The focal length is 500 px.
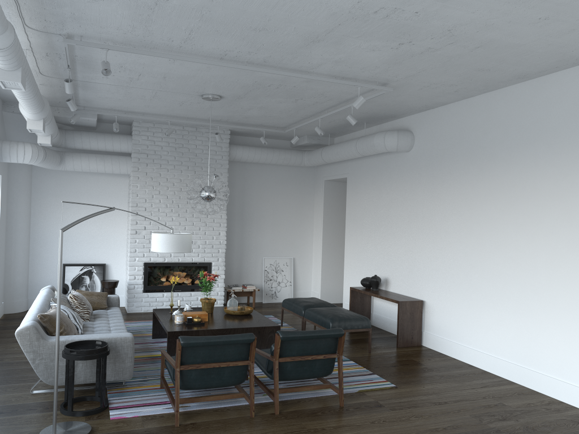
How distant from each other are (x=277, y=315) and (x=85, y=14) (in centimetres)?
583

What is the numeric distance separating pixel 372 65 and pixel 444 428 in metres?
3.39

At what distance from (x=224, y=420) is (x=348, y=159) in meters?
5.24

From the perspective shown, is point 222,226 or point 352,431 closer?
point 352,431

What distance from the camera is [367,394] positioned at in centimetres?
483

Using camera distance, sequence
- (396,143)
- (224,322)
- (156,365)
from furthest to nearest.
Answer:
1. (396,143)
2. (224,322)
3. (156,365)

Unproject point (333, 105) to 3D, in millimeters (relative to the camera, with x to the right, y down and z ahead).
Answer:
(598, -1516, 6840)

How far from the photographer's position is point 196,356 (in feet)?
13.4

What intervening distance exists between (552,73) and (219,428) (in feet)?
15.1

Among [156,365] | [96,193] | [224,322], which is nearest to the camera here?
[156,365]

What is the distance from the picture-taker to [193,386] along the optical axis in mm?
4139

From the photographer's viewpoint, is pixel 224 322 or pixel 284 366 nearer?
pixel 284 366

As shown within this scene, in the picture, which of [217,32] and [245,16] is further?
[217,32]

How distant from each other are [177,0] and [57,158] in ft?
16.9

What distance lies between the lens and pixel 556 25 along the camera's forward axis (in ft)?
12.7

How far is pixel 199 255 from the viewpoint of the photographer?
28.9 ft

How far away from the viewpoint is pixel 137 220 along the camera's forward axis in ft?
27.5

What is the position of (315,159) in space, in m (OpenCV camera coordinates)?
(0.48, -1.06, 9.30)

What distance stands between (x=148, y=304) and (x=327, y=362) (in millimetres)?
4778

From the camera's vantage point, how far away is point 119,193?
8.86 m

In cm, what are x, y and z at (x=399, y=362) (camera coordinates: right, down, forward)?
(131, 173, 597)

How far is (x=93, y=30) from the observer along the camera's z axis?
4300mm

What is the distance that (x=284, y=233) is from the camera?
10.0m
